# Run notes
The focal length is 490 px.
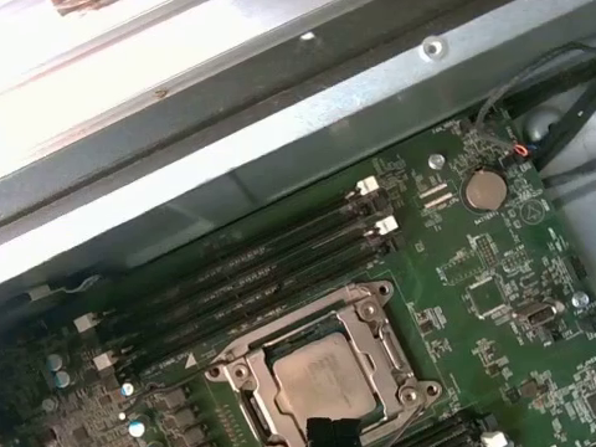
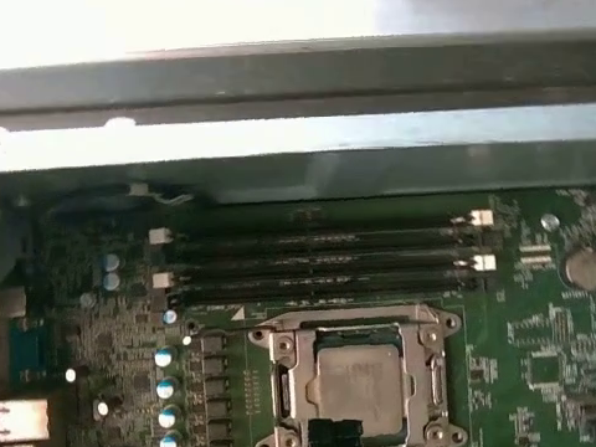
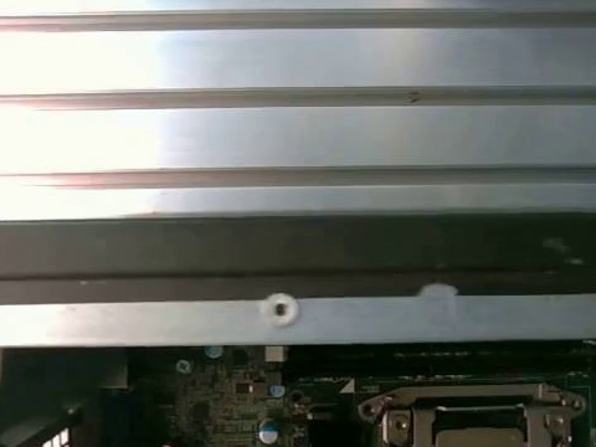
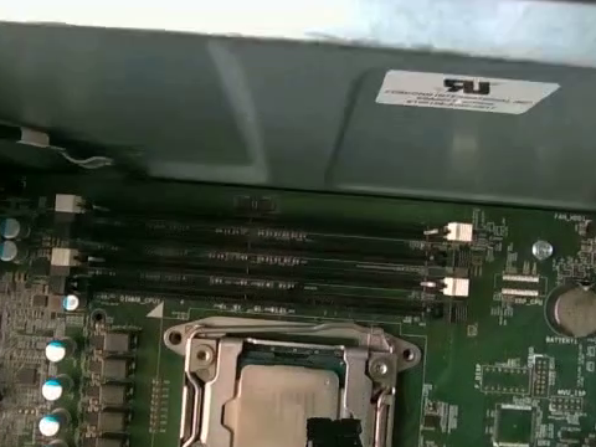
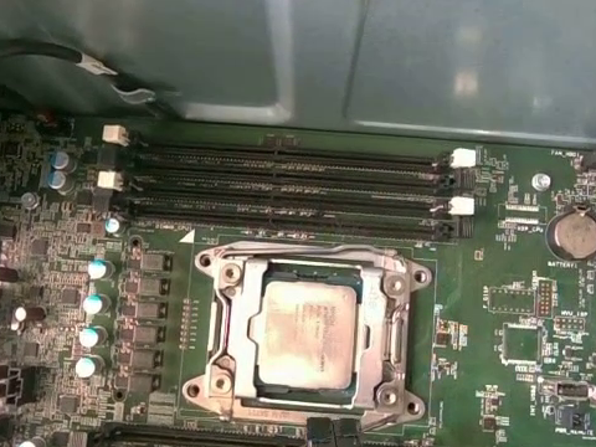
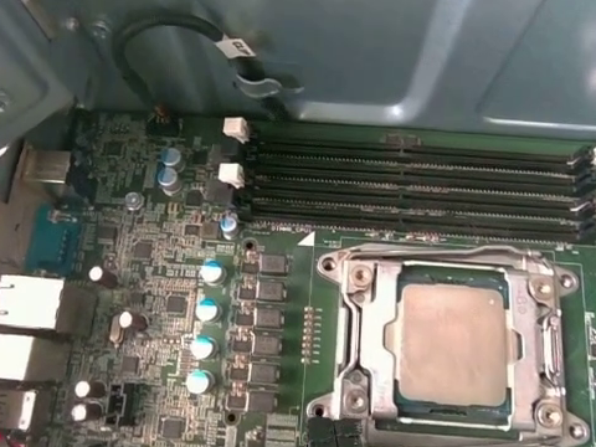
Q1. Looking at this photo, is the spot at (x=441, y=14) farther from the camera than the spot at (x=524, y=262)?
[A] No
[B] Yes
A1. A

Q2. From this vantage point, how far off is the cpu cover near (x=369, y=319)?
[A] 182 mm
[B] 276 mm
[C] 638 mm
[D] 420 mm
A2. A

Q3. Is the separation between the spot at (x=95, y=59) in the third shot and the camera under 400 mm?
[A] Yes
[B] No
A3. A

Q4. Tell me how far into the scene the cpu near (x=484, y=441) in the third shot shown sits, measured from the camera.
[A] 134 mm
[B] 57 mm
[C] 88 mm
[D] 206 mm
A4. D

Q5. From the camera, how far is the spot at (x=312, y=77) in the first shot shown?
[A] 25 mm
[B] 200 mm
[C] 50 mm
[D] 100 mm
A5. D

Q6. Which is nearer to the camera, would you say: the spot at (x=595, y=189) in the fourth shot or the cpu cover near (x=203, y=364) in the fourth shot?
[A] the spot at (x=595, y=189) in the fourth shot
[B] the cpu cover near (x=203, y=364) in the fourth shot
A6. A

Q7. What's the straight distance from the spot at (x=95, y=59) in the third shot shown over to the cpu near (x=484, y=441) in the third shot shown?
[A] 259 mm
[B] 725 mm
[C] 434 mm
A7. A

